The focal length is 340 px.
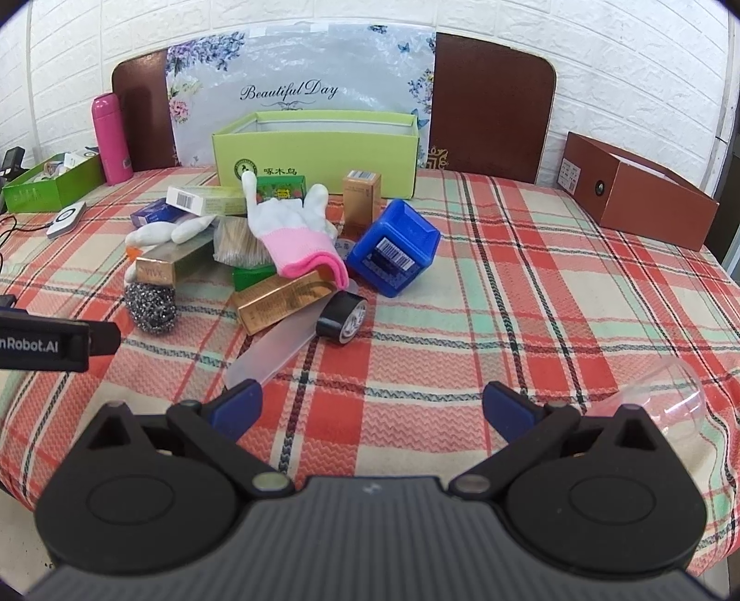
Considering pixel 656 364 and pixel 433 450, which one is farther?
pixel 656 364

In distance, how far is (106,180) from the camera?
0.53 metres

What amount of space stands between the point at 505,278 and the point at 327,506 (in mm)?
316

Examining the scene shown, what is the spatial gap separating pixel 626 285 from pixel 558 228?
0.418 feet

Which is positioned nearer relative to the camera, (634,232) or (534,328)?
(534,328)

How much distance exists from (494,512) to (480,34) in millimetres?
619

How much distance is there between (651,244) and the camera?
413 mm

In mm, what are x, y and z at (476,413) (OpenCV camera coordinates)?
(67, 73, 206)

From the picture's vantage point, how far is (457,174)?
52.3 centimetres

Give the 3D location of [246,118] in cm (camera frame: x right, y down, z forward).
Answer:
(-20.3, -29.7, 48.0)

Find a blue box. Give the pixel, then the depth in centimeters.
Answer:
(393,247), 26.3 centimeters

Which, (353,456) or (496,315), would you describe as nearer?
(353,456)

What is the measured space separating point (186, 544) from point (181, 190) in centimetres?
34.8

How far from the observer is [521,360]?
0.798 feet

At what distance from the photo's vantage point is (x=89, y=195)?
484 mm

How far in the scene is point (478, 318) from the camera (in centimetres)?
28.0

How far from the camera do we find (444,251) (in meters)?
0.36

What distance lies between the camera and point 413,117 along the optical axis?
1.621 ft
